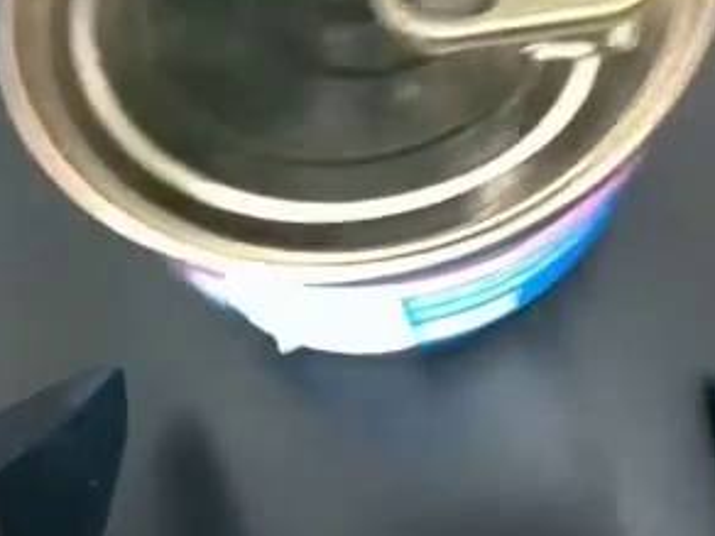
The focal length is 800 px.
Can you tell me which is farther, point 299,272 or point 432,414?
point 432,414

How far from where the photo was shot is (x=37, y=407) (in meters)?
0.09

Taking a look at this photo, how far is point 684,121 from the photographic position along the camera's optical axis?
11.9 cm

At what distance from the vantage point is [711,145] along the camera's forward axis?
0.12 metres

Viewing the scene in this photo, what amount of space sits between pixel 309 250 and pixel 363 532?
0.150ft

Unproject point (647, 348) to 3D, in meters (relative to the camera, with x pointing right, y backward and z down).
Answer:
(0.040, -0.110, 0.011)

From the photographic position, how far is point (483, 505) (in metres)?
0.11

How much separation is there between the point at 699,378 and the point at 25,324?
0.10 meters

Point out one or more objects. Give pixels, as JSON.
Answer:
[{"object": "tin", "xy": [356, 45]}]

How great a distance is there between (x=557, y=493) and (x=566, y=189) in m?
0.05

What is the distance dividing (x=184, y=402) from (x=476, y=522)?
4.5 cm

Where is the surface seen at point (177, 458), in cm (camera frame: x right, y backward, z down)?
(-2.6, -11.4, 2.7)

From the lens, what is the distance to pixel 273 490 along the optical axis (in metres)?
0.11

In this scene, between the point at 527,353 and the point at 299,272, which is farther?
the point at 527,353

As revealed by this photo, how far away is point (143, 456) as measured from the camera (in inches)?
4.51

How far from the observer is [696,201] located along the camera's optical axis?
0.12 m

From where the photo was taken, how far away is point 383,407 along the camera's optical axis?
0.367 ft
